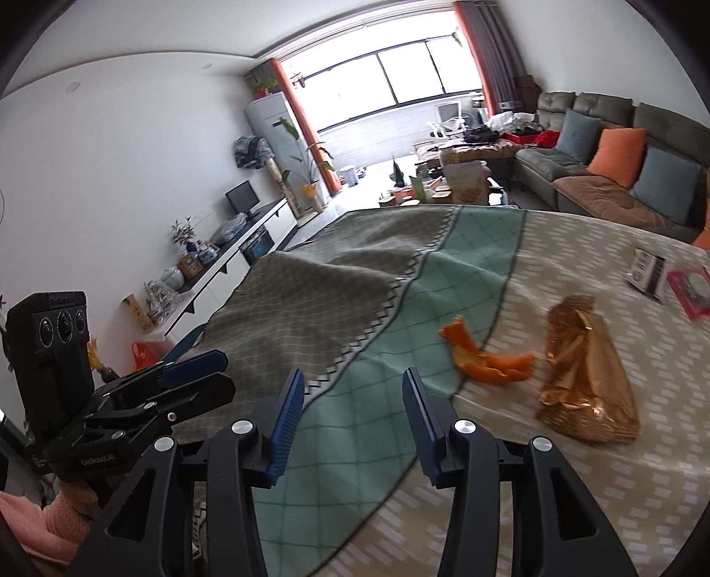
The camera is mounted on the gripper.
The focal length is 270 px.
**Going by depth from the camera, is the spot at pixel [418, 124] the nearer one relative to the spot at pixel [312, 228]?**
nope

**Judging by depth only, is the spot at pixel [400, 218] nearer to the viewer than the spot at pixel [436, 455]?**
nope

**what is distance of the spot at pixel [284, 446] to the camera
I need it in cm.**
That's 9 centimetres.

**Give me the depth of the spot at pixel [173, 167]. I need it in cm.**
It's 167 centimetres away.

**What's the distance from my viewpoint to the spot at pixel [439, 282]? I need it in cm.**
Maybe 21 centimetres.

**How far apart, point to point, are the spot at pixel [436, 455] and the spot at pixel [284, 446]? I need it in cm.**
Best guess: 5 centimetres.

